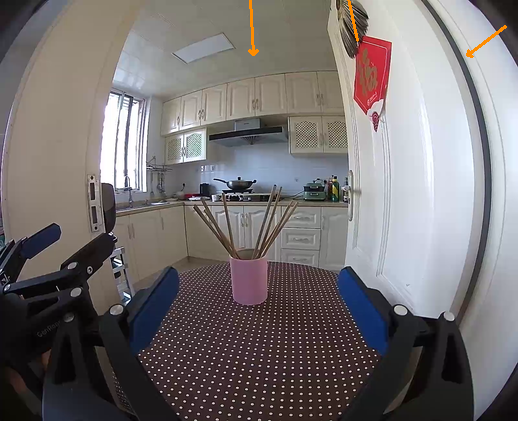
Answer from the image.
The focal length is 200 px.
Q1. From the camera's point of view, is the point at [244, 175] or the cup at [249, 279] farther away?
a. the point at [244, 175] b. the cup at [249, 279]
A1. a. the point at [244, 175]

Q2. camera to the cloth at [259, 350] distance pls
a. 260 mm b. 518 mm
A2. a. 260 mm

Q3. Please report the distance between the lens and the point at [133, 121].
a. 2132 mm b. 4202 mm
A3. a. 2132 mm

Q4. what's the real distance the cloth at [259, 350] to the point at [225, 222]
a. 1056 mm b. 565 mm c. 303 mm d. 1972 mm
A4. d. 1972 mm

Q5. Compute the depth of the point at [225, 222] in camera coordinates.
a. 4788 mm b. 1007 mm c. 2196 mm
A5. c. 2196 mm

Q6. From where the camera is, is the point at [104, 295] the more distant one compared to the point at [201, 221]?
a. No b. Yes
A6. a. No

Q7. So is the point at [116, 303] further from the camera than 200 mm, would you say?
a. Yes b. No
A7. a. Yes

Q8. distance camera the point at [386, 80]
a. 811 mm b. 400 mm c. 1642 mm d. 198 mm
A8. b. 400 mm

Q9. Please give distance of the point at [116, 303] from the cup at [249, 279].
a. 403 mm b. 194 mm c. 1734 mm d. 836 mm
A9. a. 403 mm

